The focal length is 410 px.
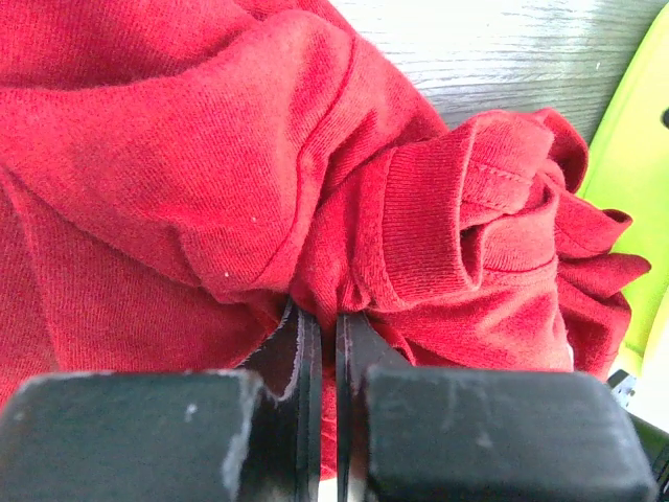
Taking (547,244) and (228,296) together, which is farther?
(547,244)

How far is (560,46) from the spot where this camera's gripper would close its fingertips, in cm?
18.3

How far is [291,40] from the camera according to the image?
0.100 metres

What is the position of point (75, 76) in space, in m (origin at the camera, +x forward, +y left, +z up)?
(0.098, 0.063, 0.043)

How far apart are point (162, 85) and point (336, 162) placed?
0.164 ft

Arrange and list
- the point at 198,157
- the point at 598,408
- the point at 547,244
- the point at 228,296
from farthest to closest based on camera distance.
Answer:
the point at 547,244
the point at 228,296
the point at 198,157
the point at 598,408

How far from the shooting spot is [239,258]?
0.338 feet

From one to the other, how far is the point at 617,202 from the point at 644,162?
0.083 ft

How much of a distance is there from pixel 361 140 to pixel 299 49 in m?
0.029

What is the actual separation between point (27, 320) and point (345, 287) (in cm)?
8.5

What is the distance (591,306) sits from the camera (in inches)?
8.17

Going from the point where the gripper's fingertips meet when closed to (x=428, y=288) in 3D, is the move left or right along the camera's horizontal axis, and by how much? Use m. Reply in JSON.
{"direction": "right", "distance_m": 0.028}

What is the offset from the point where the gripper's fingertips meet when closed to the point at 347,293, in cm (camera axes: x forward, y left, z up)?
(-3.4, -0.7, 0.7)

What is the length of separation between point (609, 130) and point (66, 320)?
29.4cm

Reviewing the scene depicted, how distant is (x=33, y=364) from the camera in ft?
0.361

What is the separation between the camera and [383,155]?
11.9 cm

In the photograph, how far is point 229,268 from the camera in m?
0.103

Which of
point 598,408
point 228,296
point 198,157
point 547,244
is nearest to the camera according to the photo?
point 598,408

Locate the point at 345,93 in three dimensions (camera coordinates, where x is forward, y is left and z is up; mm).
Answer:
(107, -3, 42)

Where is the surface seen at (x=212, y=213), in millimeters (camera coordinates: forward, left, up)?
(98, 29, 9)

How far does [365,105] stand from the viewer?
0.370ft

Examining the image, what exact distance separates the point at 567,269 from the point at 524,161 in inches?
4.95

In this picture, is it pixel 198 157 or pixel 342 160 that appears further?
pixel 342 160

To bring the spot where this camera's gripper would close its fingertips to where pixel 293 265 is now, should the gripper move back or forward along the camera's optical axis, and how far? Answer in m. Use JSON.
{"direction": "back", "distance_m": 0.037}

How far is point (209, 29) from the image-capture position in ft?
0.331

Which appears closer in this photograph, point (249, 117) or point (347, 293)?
point (249, 117)

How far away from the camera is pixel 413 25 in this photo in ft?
0.498
